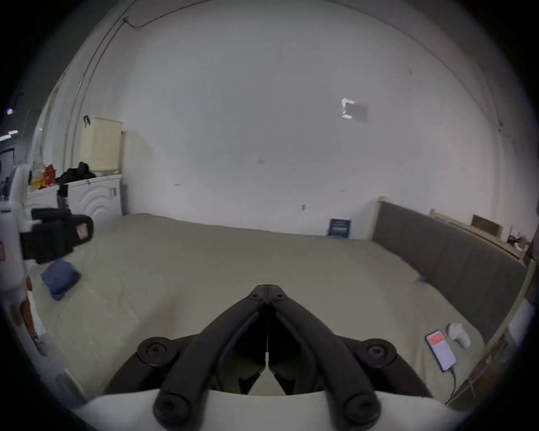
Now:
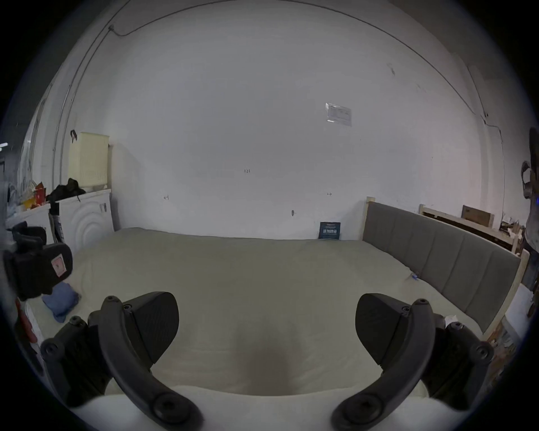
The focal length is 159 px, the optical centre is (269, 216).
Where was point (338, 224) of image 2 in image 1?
[349, 222]
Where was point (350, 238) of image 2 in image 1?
[359, 237]
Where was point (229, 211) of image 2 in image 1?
[239, 201]
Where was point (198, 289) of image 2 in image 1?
[201, 276]
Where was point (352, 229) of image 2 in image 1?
[362, 228]
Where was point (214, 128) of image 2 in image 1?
[229, 118]
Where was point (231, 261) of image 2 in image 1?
[238, 251]
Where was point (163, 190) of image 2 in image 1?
[174, 177]
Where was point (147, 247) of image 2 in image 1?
[154, 232]
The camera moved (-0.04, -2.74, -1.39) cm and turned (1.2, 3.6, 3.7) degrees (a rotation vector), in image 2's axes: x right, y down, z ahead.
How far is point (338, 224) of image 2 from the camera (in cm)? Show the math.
In image 1: (349, 222)
Lens distortion: too large to triangulate
Depth by eye ≈ 119.2 cm
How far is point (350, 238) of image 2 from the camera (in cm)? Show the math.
In image 1: (359, 237)
Lens distortion: too large to triangulate
Depth by eye ≈ 123.0 cm
